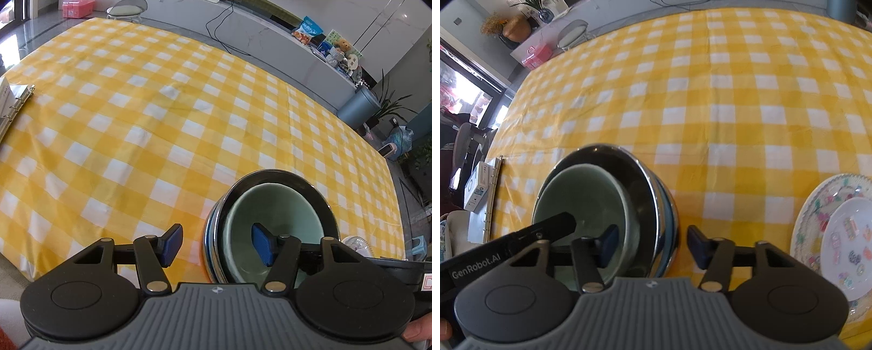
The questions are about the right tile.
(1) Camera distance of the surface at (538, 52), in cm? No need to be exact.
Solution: 141 cm.
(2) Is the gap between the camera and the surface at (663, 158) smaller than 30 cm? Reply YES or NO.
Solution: YES.
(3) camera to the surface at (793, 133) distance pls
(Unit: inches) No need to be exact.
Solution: 7 in.
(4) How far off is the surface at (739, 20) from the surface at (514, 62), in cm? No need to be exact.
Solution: 271 cm.
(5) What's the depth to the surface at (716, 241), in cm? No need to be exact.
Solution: 9 cm.
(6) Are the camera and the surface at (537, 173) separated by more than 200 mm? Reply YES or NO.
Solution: YES.
